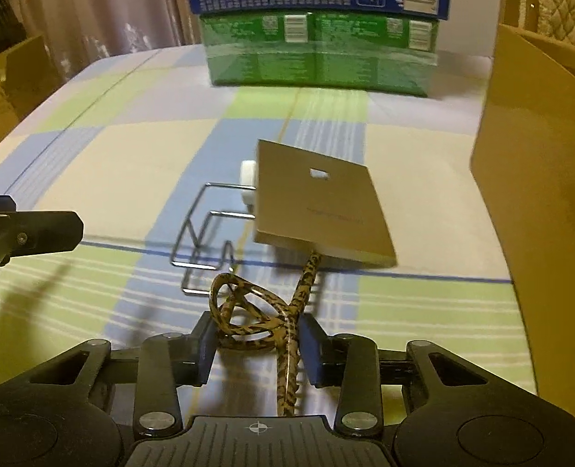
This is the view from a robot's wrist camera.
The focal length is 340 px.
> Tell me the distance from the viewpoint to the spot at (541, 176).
15.3 centimeters
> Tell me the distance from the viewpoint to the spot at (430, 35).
29.7 centimeters
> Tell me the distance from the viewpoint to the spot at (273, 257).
21.6 centimeters
